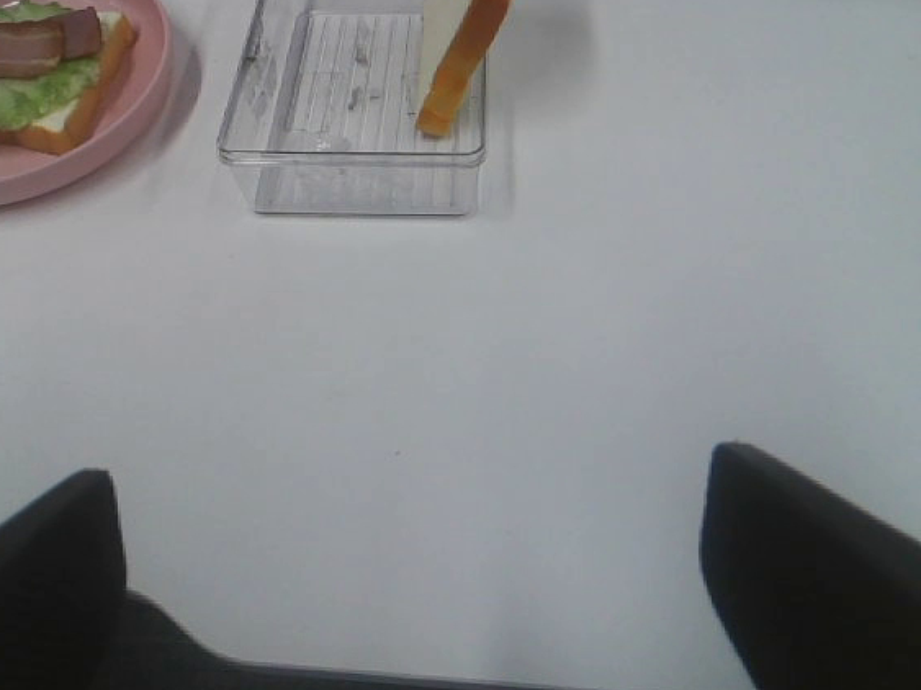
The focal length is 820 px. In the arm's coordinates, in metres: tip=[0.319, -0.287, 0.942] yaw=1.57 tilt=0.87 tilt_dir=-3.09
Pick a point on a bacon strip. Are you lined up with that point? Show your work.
Bacon strip: pixel (25, 49)
Spot straight below the gripper: (421, 658)
Error right in the image ≈ -0.214 m
Error up in the image ≈ 0.316 m
Image right, in the arm's axes = (cos(yaw), sin(yaw)) = (cos(1.57), sin(1.57)) = (0.001, 1.000)
Image up, in the arm's axes = (-sin(yaw), cos(yaw)) = (-1.000, 0.001)
Move = error right · image right + error up · image up = -0.214 · (0.001, 1.000) + 0.316 · (-1.000, 0.001) = (-0.316, -0.214) m
New position = tip + move = (0.319, -0.287) + (-0.316, -0.214) = (0.003, -0.501) m
Distance to move = √((-0.316)² + (-0.214)²) = 0.382 m
Lined up (within 0.02 m)? 0.382 ≥ 0.02, so no
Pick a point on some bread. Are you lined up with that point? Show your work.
Bread: pixel (465, 12)
Spot straight below the gripper: (421, 658)
Error right in the image ≈ 0.028 m
Error up in the image ≈ 0.278 m
Image right, in the arm's axes = (cos(yaw), sin(yaw)) = (cos(1.57), sin(1.57)) = (0.001, 1.000)
Image up, in the arm's axes = (-sin(yaw), cos(yaw)) = (-1.000, 0.001)
Move = error right · image right + error up · image up = 0.028 · (0.001, 1.000) + 0.278 · (-1.000, 0.001) = (-0.278, 0.028) m
New position = tip + move = (0.319, -0.287) + (-0.278, 0.028) = (0.041, -0.259) m
Distance to move = √((-0.278)² + 0.028²) = 0.279 m
Lined up (within 0.02 m)? 0.279 ≥ 0.02, so no
